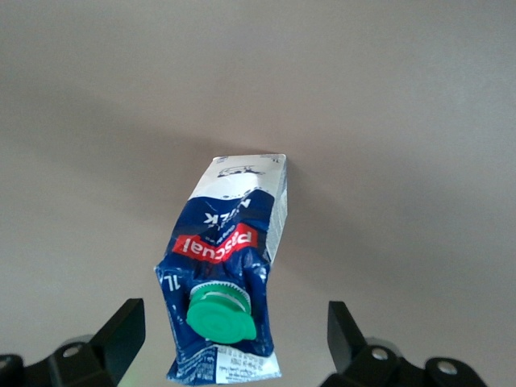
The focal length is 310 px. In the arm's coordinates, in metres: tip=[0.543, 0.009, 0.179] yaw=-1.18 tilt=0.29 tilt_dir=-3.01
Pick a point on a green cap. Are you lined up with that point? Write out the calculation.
Green cap: at (219, 318)
Spot straight below the gripper: (239, 308)
Error right in the picture ≈ -0.007 m
Error up in the picture ≈ 0.008 m (as if seen from straight overhead; perspective puts the point's pixel below the landing spot)
Picture right, in the arm's axes = (cos(yaw), sin(yaw)) = (cos(-1.18), sin(-1.18)) = (0.381, -0.925)
Picture up, in the arm's axes = (-sin(yaw), cos(yaw)) = (0.925, 0.381)
Move = error right · picture right + error up · picture up = -0.007 · (0.381, -0.925) + 0.008 · (0.925, 0.381) = (0.005, 0.010) m
Goal = tip + move = (0.543, 0.009) + (0.005, 0.010) = (0.548, 0.019) m
Length of the move = √(0.005² + 0.010²) = 0.011 m
Lined up (within 0.02 m)? 0.011 < 0.02, so yes
